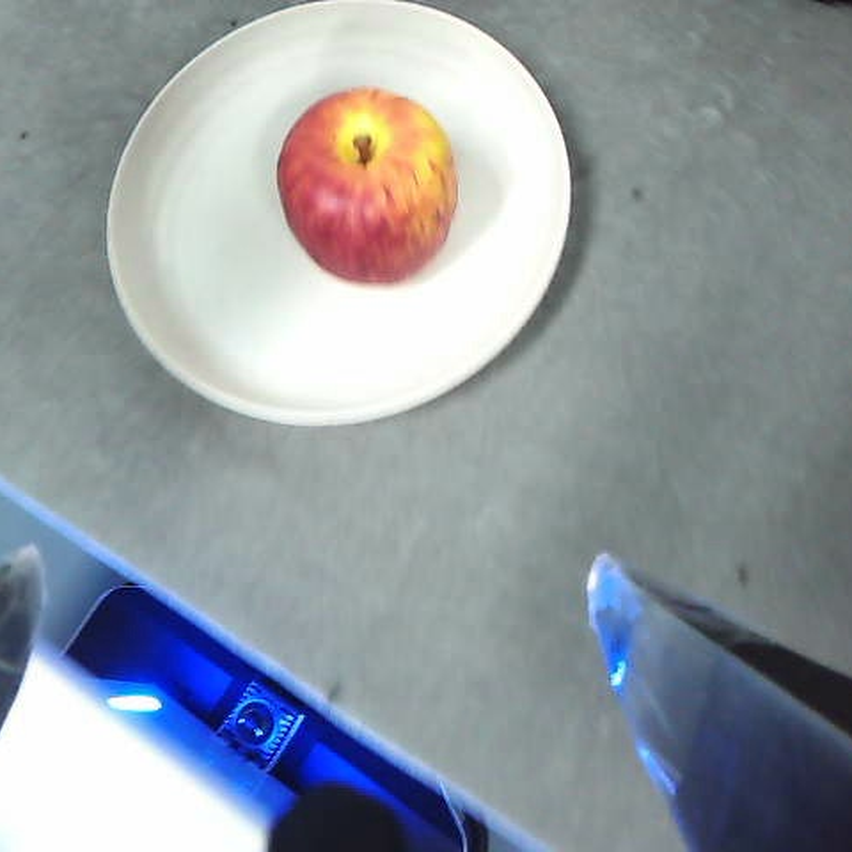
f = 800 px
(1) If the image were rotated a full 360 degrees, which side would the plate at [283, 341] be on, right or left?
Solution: left
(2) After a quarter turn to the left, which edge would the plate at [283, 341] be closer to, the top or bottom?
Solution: bottom
